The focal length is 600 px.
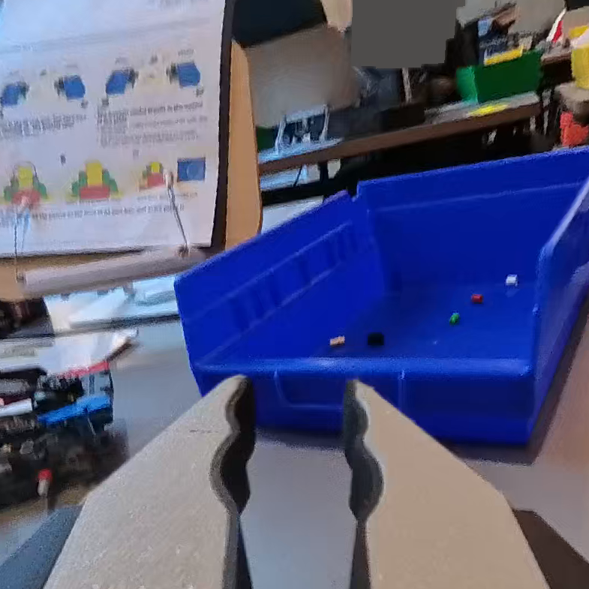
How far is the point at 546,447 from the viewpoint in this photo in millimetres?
298

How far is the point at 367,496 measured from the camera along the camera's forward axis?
0.098 m

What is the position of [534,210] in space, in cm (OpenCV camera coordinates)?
(19.7, -6.1, 52.3)

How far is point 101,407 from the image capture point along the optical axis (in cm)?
35.3

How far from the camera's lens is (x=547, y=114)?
165.48 inches

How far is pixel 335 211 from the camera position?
0.547m

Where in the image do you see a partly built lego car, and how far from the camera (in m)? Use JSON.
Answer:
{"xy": [1, 443], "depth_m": 0.342}

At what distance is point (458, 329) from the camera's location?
1.553 ft

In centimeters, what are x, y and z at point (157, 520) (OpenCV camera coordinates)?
(-2.1, 3.4, 8.6)

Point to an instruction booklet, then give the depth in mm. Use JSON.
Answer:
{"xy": [110, 76], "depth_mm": 716}

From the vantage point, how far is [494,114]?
66.12 inches

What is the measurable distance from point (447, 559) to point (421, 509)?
0.012 m

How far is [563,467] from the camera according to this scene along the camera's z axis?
0.912 ft
